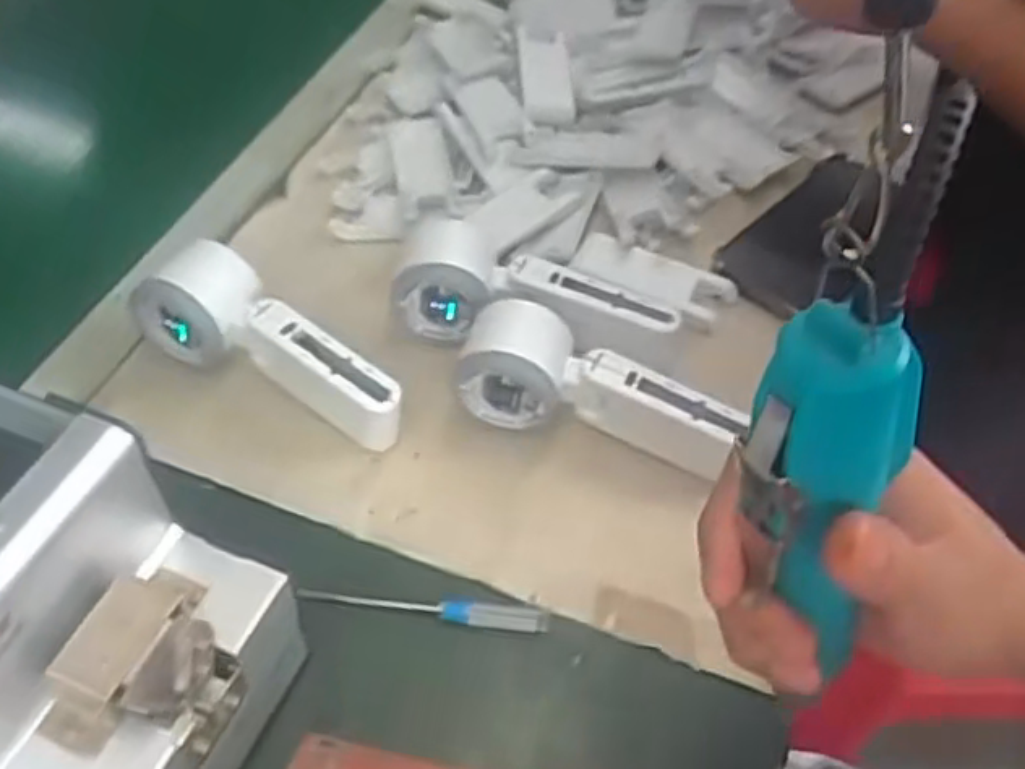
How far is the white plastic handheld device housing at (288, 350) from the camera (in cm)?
54.4
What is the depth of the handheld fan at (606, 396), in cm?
53.3
